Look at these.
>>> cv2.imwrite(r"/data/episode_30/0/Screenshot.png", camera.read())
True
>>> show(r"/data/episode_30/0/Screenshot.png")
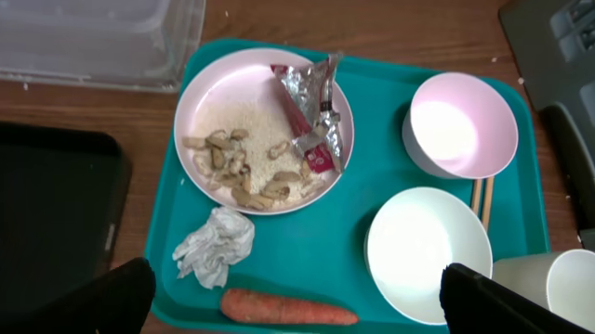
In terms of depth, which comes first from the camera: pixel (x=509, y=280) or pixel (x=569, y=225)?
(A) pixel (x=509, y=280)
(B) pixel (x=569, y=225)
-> (A)
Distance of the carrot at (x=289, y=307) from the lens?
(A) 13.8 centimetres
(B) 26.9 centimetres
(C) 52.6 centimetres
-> (B)
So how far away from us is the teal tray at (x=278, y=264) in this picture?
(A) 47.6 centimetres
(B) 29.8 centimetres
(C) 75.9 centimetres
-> (B)
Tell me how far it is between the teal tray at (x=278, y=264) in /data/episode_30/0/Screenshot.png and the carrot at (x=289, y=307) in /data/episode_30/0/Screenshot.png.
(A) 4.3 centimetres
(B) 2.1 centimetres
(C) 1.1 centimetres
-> (A)
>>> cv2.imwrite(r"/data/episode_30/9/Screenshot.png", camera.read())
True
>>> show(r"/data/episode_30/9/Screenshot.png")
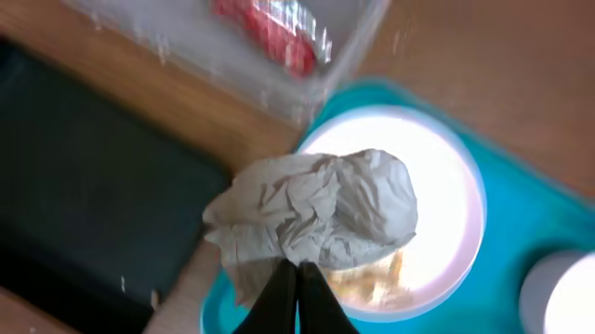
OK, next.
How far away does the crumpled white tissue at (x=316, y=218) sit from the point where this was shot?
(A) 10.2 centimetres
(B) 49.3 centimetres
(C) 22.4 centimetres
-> (A)
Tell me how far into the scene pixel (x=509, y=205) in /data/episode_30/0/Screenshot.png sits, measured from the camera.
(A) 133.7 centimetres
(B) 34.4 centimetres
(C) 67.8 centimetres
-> (B)
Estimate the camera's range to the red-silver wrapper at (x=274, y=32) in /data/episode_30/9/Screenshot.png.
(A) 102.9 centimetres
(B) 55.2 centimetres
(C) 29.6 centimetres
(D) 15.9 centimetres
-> (C)
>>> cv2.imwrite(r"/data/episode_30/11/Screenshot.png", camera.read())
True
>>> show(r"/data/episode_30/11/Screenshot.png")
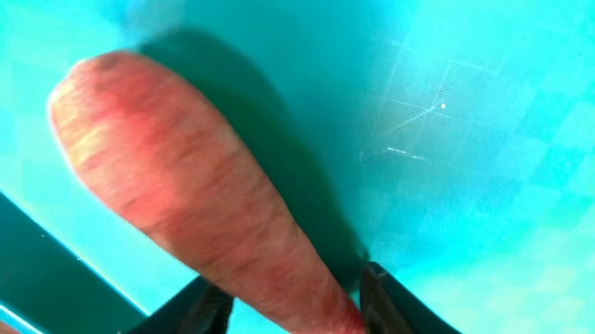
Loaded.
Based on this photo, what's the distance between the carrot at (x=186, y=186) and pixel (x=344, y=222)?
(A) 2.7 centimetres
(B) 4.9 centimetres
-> (B)
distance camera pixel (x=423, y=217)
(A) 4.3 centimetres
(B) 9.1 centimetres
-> (B)
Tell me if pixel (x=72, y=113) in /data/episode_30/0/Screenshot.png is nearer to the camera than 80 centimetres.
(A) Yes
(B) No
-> (A)
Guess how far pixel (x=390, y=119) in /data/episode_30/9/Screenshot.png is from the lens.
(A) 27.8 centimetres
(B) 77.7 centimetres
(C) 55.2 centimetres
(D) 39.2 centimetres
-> (A)
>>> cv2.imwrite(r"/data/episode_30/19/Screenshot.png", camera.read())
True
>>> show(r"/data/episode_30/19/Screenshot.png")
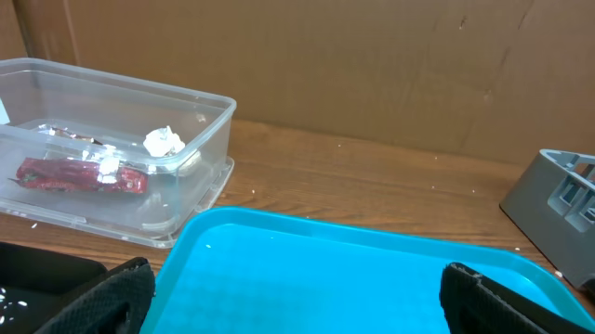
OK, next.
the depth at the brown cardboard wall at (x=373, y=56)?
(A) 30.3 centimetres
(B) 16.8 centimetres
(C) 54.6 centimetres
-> (C)
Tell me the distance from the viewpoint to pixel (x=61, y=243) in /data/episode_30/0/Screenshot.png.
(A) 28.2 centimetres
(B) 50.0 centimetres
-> (A)
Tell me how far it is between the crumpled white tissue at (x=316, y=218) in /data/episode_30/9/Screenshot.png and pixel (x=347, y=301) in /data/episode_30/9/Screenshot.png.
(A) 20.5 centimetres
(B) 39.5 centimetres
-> (A)
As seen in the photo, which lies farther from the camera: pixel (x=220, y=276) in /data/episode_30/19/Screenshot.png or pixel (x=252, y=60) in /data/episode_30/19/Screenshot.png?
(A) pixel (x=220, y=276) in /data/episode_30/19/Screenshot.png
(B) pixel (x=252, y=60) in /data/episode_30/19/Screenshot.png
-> (B)
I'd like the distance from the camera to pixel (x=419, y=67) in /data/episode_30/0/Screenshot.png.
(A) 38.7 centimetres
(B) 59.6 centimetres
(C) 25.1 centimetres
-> (A)
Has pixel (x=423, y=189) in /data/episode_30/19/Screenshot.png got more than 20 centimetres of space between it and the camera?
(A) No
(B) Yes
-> (B)
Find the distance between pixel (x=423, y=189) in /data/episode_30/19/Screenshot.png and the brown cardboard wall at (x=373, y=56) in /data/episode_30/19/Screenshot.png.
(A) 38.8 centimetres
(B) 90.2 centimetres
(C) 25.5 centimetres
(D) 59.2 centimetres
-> (C)
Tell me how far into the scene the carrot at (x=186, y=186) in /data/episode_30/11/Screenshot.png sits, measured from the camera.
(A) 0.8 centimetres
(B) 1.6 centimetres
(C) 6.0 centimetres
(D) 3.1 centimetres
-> (C)
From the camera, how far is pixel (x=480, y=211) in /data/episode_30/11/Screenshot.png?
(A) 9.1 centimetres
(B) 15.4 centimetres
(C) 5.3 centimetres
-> (A)
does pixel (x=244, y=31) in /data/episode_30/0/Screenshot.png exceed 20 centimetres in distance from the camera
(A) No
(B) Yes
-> (B)
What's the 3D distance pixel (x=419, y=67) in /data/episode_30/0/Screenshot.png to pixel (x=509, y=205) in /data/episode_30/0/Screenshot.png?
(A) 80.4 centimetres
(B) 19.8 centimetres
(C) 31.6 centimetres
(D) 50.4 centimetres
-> (B)
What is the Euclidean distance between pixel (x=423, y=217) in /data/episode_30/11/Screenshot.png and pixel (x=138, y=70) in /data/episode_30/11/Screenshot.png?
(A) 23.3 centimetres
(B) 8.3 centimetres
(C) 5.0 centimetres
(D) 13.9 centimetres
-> (B)
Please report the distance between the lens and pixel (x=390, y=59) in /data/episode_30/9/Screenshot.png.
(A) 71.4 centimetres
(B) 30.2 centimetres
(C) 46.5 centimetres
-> (B)
